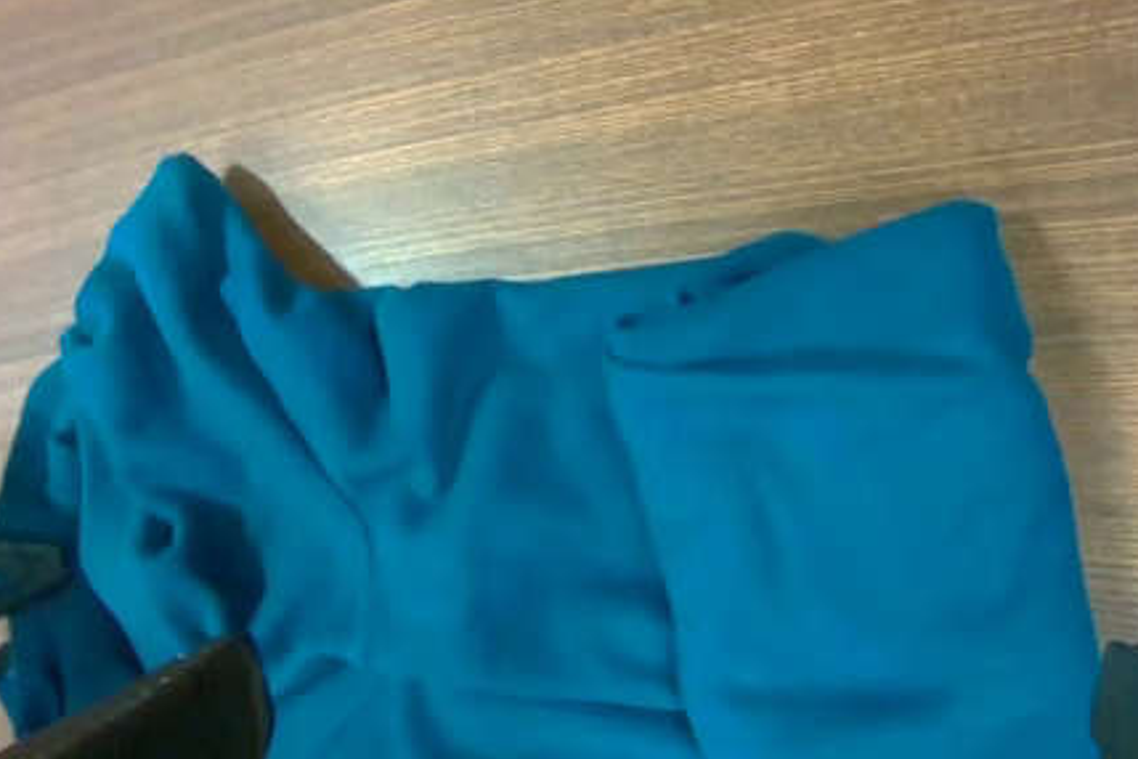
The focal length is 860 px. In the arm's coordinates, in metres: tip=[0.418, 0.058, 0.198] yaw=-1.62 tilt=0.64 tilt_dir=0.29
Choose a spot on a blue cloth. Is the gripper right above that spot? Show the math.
Blue cloth: at (622, 526)
Spot straight below the gripper: (844, 574)
Offset right in the image ≈ -0.081 m
Offset up in the image ≈ 0.013 m
Image right, in the arm's axes = (cos(yaw), sin(yaw)) = (cos(-1.62), sin(-1.62)) = (-0.049, -0.999)
Image up, in the arm's axes = (-sin(yaw), cos(yaw)) = (0.999, -0.049)
Move = offset right × image right + offset up × image up = -0.081 × (-0.049, -0.999) + 0.013 × (0.999, -0.049) = (0.017, 0.080) m
Goal = tip + move = (0.418, 0.058) + (0.017, 0.080) = (0.435, 0.138) m
Distance to move = √(0.017² + 0.080²) = 0.082 m
Lined up (within 0.02 m)? 0.082 ≥ 0.02, so no
